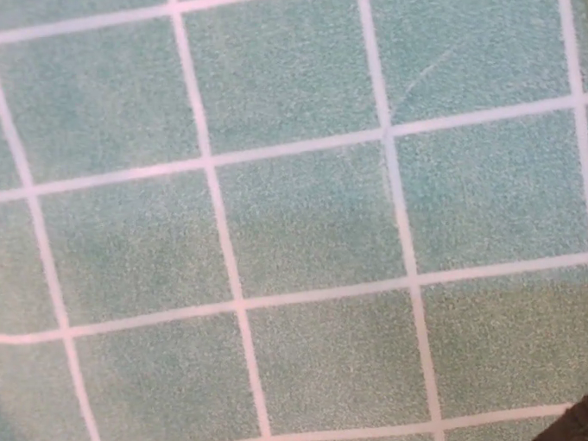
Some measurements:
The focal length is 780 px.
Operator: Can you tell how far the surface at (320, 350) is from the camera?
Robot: Its depth is about 20.4 cm.
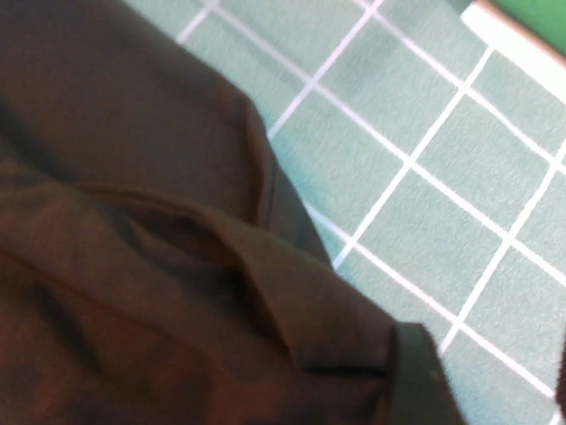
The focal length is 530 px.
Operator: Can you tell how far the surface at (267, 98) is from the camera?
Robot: Its depth is about 21.5 cm.
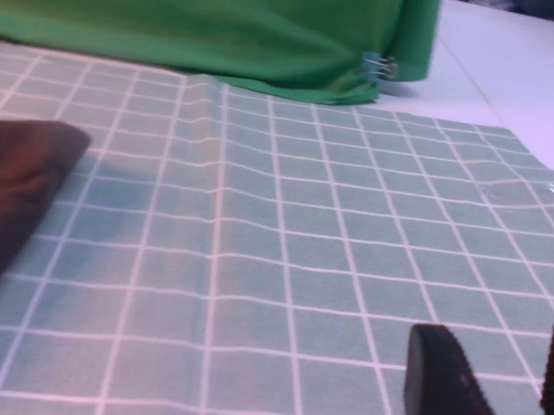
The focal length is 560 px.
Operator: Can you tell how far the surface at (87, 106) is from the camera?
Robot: Its depth is about 53.6 cm.
